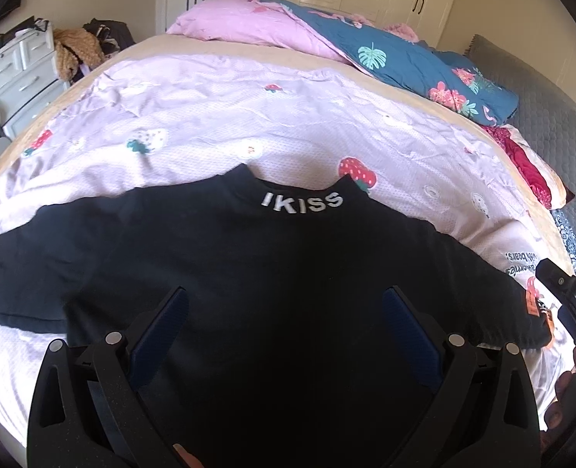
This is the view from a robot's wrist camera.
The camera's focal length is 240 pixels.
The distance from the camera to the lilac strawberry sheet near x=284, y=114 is 0.37 m.
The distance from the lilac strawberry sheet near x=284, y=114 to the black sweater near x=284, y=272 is 0.29 m.
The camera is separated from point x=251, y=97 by 0.38 m.
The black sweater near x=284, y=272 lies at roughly 0.21 m from the camera.
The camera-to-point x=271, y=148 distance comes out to 0.31 m.
